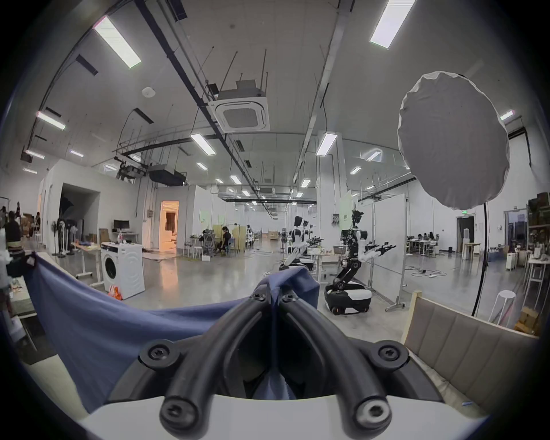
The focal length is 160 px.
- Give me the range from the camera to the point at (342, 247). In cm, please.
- 332.2 cm.
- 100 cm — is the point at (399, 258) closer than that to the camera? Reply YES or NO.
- NO.
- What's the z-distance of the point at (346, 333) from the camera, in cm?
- 155.5 cm.
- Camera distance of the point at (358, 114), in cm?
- 445.0 cm.
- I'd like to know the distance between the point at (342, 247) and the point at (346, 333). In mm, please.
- 2017 mm.
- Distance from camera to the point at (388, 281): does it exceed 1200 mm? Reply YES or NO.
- YES.
